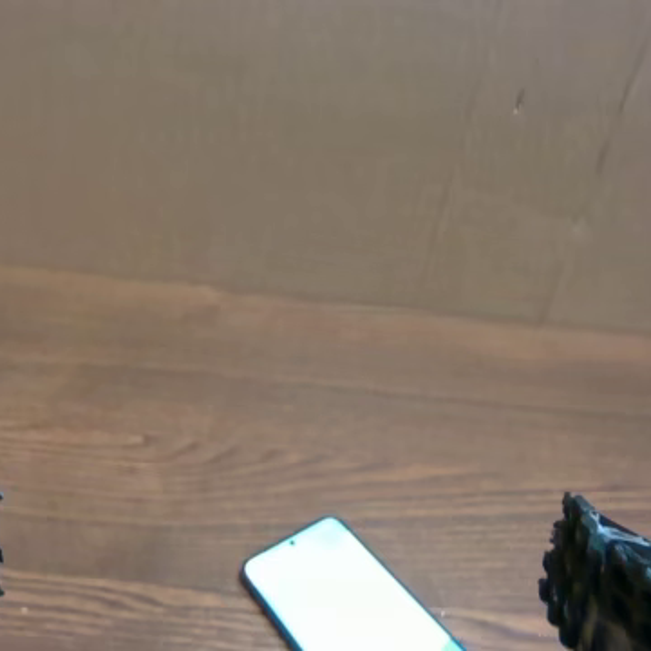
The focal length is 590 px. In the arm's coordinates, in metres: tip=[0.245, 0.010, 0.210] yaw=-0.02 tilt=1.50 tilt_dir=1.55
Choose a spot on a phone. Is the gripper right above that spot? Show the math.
Phone: at (340, 606)
Spot straight below the gripper: below the image
Error right in the image ≈ 0.062 m
Error up in the image ≈ 0.138 m
Image right, in the arm's axes = (cos(yaw), sin(yaw)) = (cos(-0.02), sin(-0.02)) = (1.000, -0.020)
Image up, in the arm's axes = (-sin(yaw), cos(yaw)) = (0.020, 1.000)
Move = error right × image right + error up × image up = 0.062 × (1.000, -0.020) + 0.138 × (0.020, 1.000) = (0.065, 0.137) m
Target = tip + move = (0.245, 0.010) + (0.065, 0.137) = (0.310, 0.147) m
Length of the move = √(0.065² + 0.137²) = 0.152 m
Lined up (within 0.02 m)? 0.152 ≥ 0.02, so no
